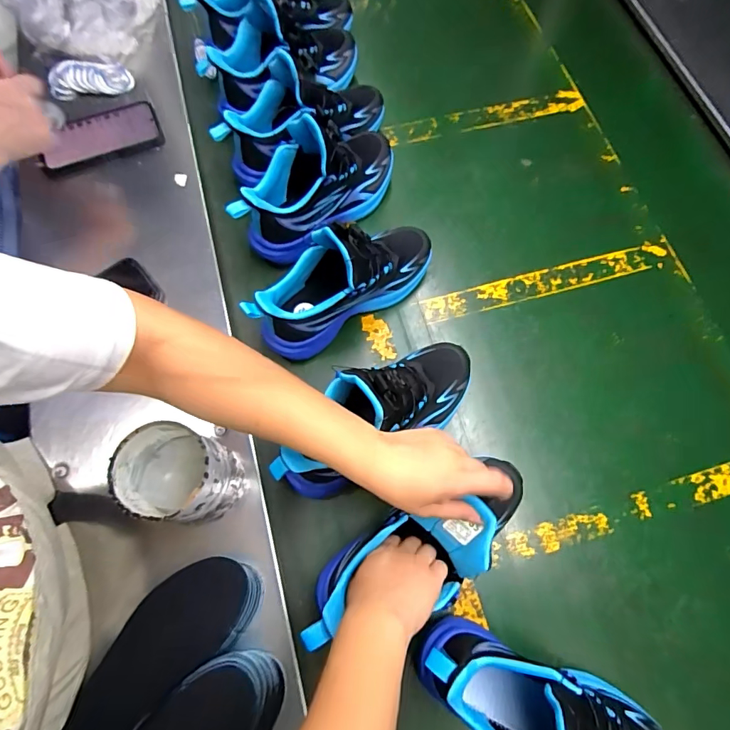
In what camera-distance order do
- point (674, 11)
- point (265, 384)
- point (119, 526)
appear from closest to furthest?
point (265, 384) < point (119, 526) < point (674, 11)

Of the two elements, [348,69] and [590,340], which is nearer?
[590,340]

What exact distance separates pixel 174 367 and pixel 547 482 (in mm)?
412

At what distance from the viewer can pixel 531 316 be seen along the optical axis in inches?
22.29

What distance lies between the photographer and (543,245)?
0.607 meters

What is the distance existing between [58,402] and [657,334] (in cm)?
73.1

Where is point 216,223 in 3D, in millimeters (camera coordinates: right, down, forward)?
(-210, -202, 629)

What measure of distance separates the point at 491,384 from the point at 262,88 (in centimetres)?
49.0

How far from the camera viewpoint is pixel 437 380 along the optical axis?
487 millimetres

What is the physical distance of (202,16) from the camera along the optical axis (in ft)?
2.054

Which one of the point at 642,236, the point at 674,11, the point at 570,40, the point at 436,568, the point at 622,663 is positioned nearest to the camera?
the point at 436,568

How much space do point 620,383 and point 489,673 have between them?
35.7cm

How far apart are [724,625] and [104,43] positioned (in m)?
1.109

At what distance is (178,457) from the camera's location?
0.414 metres

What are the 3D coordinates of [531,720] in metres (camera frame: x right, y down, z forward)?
(0.151, 0.323, 0.397)

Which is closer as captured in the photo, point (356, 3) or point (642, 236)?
point (642, 236)

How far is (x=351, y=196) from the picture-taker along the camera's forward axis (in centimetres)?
57.6

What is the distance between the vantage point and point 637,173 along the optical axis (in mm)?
714

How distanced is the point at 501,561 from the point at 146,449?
15.23 inches

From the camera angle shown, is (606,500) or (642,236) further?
(642,236)

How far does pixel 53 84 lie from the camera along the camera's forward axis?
65.6 centimetres

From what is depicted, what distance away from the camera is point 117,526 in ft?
1.715

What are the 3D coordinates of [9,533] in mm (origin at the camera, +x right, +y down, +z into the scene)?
(-180, 85, 228)
